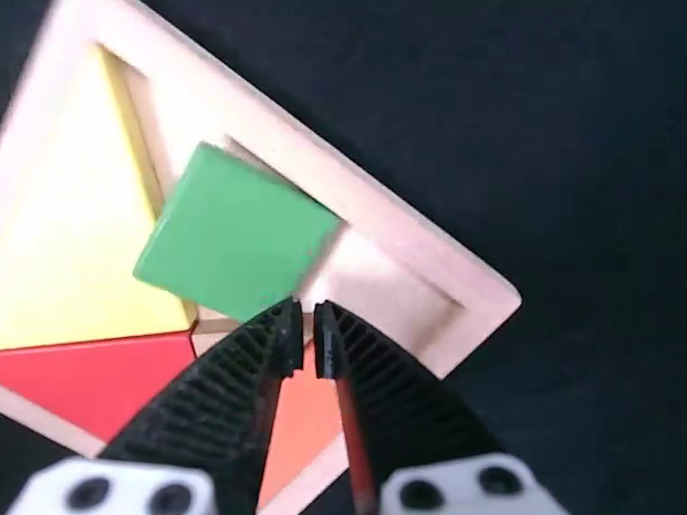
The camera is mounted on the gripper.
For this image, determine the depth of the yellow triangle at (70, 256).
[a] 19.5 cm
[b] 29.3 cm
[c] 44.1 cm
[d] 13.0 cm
[d] 13.0 cm
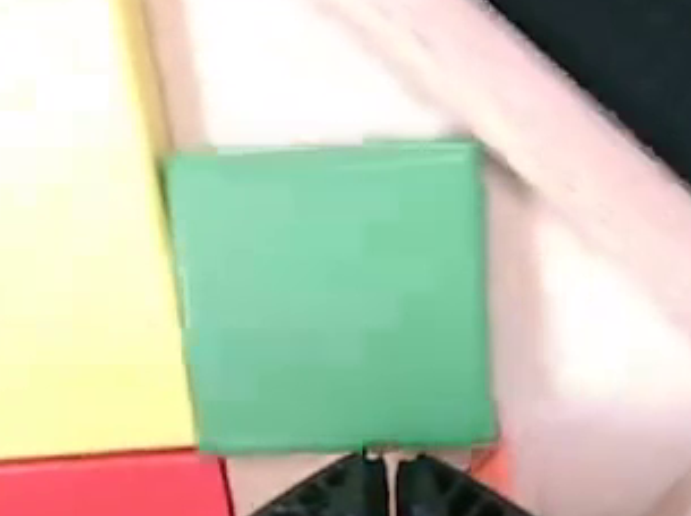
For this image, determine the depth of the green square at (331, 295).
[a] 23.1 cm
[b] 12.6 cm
[b] 12.6 cm
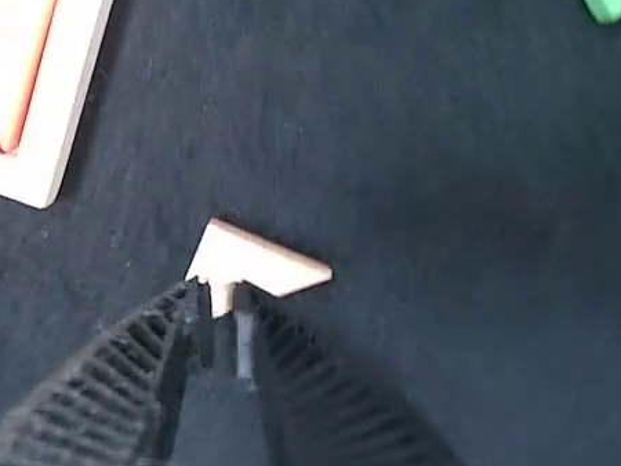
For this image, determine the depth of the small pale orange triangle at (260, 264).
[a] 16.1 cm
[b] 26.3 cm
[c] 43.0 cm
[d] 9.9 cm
[a] 16.1 cm
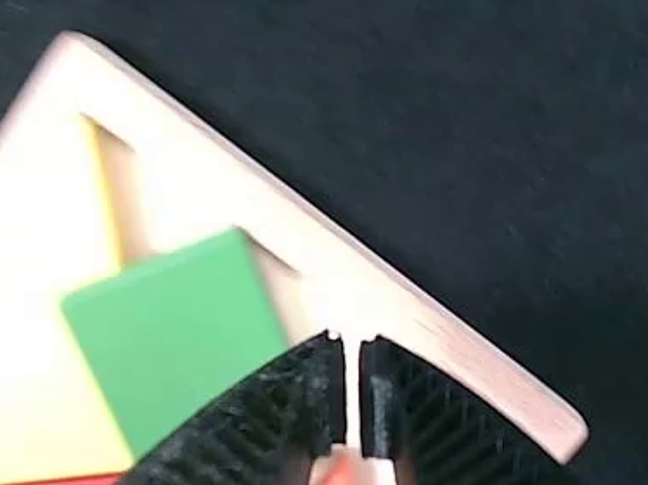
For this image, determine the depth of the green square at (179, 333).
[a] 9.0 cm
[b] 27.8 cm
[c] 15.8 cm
[c] 15.8 cm
